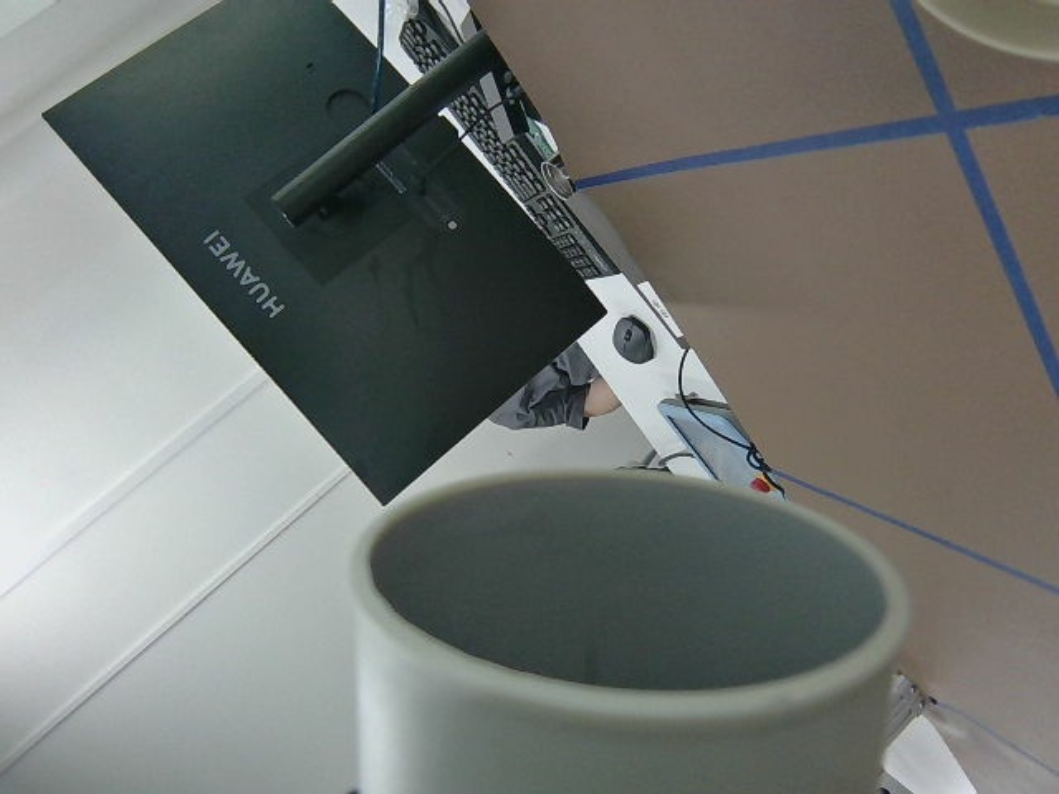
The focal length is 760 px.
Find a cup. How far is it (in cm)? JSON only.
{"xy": [571, 632], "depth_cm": 15.5}
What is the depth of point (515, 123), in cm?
86.5
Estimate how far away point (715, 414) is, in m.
1.128
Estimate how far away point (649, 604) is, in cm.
15.2
